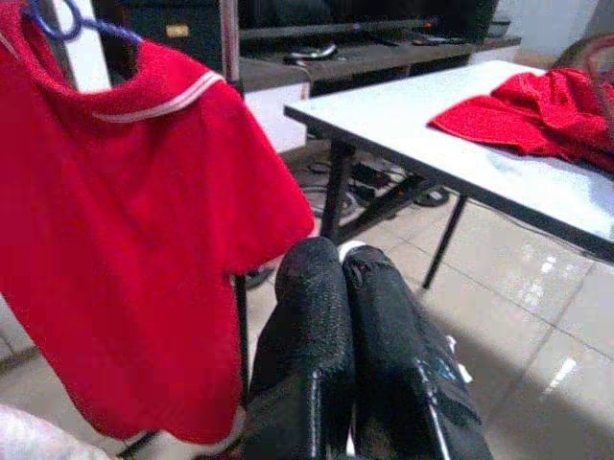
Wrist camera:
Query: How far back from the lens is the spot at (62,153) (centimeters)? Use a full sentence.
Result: The range from the camera to the spot at (62,153) is 35.9 centimeters.
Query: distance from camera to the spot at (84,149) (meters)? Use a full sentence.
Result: Seen from the camera, the spot at (84,149) lies at a depth of 0.355 meters.
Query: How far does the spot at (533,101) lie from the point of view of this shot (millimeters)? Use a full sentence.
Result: In this image, the depth of the spot at (533,101) is roughly 551 millimeters.
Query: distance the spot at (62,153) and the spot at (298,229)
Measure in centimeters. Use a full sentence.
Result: The estimated distance from the spot at (298,229) to the spot at (62,153) is 23.5 centimeters.
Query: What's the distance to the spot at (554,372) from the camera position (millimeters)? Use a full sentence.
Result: The camera sees the spot at (554,372) at a depth of 1024 millimeters.
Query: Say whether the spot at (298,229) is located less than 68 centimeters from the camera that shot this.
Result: Yes.
